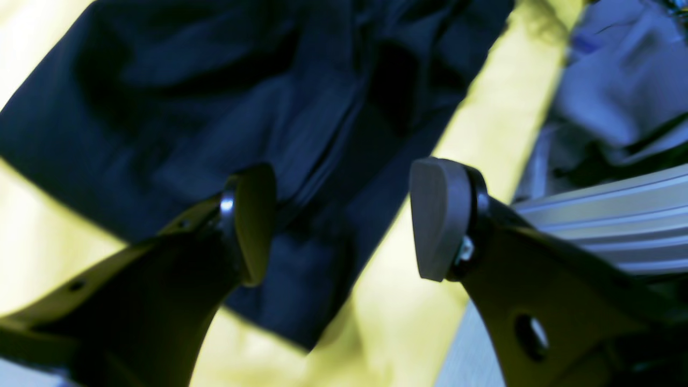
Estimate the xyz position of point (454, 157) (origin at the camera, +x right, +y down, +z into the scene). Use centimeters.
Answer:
(10.1, -3.8, 28.1)

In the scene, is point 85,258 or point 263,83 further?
point 263,83

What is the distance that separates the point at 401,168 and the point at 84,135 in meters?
0.21

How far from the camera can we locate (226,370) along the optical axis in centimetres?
16.9

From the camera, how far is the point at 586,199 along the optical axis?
10.53 inches

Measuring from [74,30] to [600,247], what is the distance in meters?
0.41

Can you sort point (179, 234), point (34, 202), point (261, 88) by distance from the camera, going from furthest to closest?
1. point (261, 88)
2. point (34, 202)
3. point (179, 234)

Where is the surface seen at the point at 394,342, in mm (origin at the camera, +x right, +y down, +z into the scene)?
(32, 105, 209)

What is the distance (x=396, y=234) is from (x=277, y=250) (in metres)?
0.09

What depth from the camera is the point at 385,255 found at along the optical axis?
8.72 inches

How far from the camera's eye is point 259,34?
218 mm

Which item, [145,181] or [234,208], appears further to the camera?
[145,181]

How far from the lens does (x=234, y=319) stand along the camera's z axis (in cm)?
17.4

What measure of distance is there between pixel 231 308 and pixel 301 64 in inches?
7.22

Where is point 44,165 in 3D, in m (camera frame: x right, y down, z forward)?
(-0.167, -0.017, 0.157)

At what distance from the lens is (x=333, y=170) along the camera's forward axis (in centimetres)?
22.1

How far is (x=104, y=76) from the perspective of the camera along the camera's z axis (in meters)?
0.18

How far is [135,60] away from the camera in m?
0.19

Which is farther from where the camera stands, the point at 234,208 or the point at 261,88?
the point at 261,88

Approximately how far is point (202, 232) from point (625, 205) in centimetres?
30.8

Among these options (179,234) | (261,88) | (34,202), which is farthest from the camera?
(261,88)

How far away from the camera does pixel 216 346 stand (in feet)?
0.55

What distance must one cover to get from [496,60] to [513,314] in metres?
0.36
